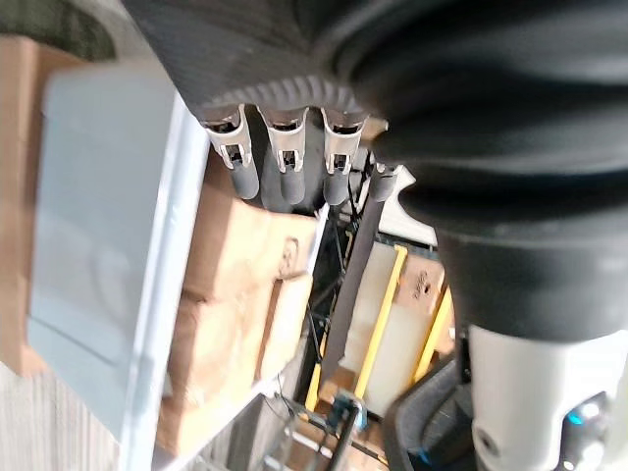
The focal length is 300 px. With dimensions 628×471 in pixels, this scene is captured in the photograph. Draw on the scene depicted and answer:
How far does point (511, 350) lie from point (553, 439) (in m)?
0.024

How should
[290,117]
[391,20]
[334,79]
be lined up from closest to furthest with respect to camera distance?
[391,20] → [334,79] → [290,117]

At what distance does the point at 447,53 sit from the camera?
48mm

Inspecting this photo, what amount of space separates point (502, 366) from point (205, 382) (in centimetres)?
41.7

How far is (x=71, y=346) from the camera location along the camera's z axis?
14.66 inches

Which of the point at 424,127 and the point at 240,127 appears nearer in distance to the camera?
the point at 424,127

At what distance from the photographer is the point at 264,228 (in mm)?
400

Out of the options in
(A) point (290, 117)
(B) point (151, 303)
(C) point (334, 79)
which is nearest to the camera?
(C) point (334, 79)

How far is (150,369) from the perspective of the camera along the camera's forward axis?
0.307 m

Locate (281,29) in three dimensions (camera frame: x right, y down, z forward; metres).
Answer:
(-0.008, -0.044, 0.061)

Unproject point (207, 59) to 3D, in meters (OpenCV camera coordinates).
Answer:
(-0.029, -0.047, 0.075)

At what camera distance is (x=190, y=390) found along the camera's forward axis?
1.219 feet

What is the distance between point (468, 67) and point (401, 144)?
0.72 inches

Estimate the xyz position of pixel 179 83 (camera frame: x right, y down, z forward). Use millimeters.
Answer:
(-42, -48, 88)

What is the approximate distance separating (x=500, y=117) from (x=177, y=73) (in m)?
0.082

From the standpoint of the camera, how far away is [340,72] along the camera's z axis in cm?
6.8

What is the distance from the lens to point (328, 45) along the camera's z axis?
6.1cm

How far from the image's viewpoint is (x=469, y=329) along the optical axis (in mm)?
73

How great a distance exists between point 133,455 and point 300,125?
0.401m

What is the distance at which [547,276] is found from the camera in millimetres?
55

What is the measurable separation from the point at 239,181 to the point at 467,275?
0.124 metres

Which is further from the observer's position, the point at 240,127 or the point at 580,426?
the point at 240,127
